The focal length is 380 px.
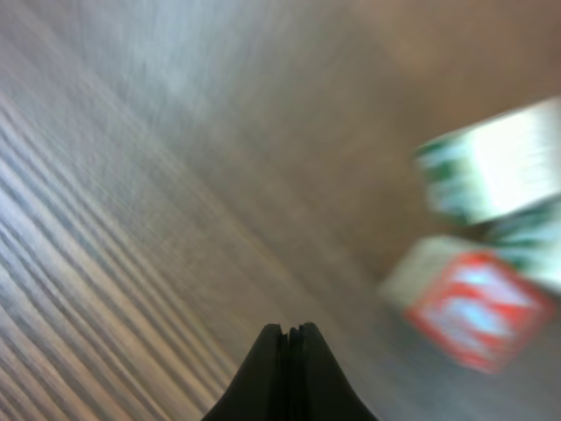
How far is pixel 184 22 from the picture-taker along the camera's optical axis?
14.1 cm

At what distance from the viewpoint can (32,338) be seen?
0.476ft

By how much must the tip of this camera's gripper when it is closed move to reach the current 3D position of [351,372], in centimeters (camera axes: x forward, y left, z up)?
(5.4, -2.6, -3.0)

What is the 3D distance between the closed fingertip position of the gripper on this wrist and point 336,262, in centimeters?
5.7

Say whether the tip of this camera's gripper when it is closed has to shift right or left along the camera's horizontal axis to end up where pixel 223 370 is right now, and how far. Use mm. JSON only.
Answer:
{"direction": "left", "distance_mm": 24}

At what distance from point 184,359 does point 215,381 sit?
0.015 meters

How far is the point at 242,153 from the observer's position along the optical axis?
0.144 m

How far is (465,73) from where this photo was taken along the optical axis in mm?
144

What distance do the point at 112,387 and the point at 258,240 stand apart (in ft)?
0.262

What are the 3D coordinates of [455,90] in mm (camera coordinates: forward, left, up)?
(144, -68, 46)

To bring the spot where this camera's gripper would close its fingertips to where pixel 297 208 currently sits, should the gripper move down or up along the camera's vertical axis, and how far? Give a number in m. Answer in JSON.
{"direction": "up", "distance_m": 0.035}

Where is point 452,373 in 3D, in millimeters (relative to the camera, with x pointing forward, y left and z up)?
(150, -70, -66)

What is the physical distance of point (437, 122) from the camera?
0.474 ft

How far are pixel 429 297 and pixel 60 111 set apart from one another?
14.5 cm

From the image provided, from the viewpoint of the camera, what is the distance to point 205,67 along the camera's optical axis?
5.58 inches

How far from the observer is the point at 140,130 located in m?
0.143

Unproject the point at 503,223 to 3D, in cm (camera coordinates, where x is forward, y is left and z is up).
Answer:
(14.4, -8.7, -0.5)

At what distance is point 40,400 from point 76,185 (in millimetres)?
83

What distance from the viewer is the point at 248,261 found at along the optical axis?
14.6 centimetres

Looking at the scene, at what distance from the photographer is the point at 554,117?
14.6 cm

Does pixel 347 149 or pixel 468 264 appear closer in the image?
pixel 468 264

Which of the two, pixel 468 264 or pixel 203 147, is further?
pixel 203 147

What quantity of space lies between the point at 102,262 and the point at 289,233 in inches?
2.81

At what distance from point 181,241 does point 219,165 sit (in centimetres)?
3.2
